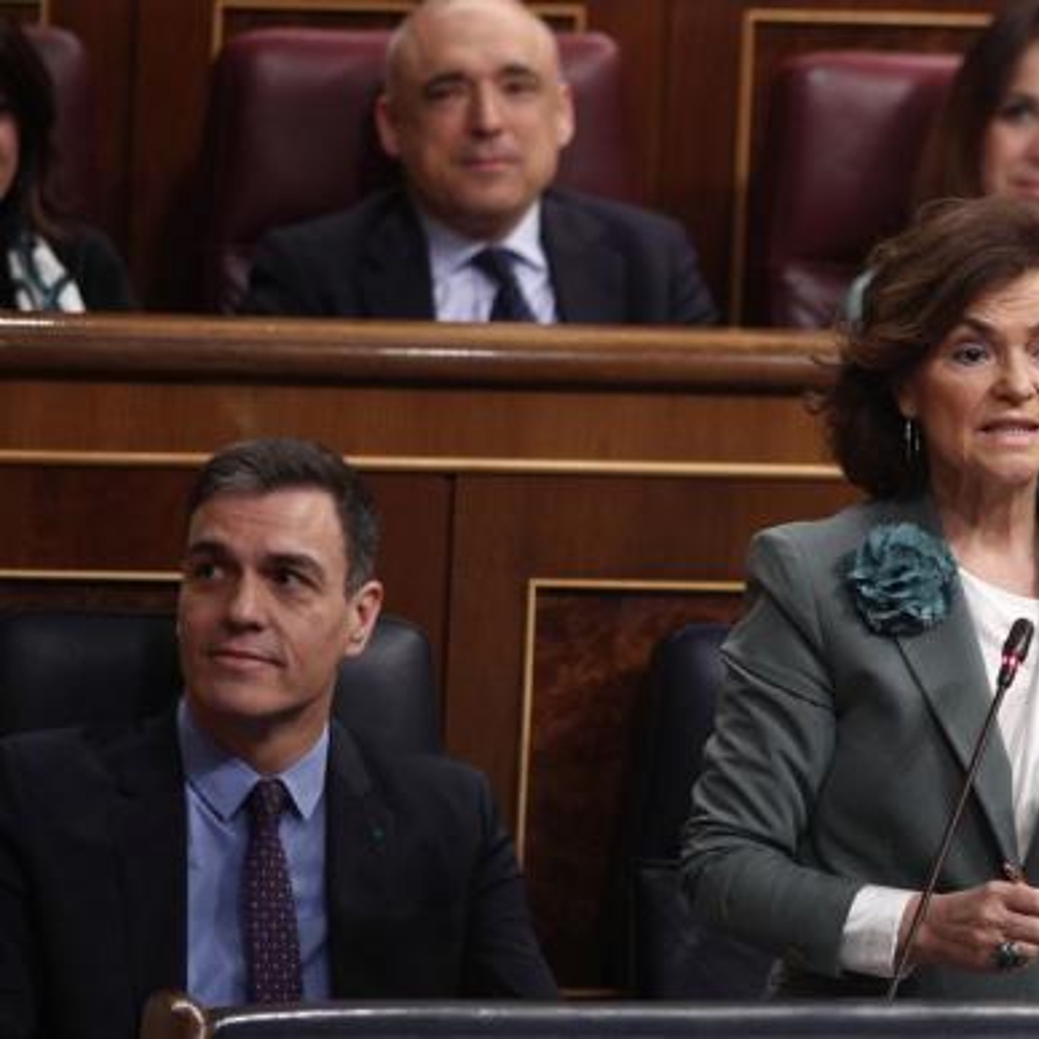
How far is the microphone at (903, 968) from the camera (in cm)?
1085.5
